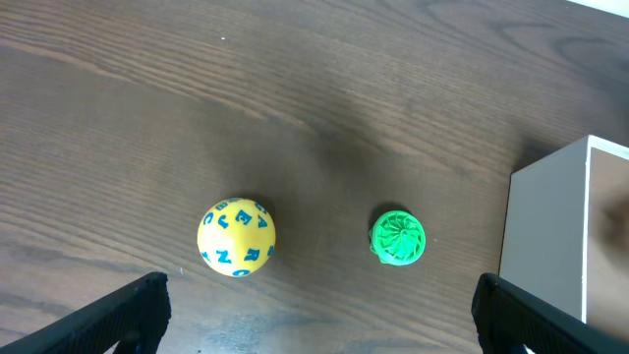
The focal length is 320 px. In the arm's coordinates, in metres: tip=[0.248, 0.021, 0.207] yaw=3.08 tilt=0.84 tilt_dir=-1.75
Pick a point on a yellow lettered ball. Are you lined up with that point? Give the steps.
Yellow lettered ball: at (237, 227)
Where the gripper would land if lowered straight down: (284, 300)
Gap right in the picture: about -0.041 m
Gap up in the picture: about 0.053 m
Picture right, in the arm's axes = (cos(yaw), sin(yaw)) = (cos(3.08), sin(3.08)) = (-0.998, 0.062)
Picture up, in the arm's axes = (-sin(yaw), cos(yaw)) = (-0.062, -0.998)
Move = gap right * picture right + gap up * picture up = -0.041 * (-0.998, 0.062) + 0.053 * (-0.062, -0.998) = (0.038, -0.055) m
Goal = tip + move = (0.248, 0.021) + (0.038, -0.055) = (0.286, -0.034) m
Distance to move = sqrt(0.038^2 + (-0.055)^2) = 0.067 m
Lined up (within 0.02 m)? 0.067 >= 0.02, so no
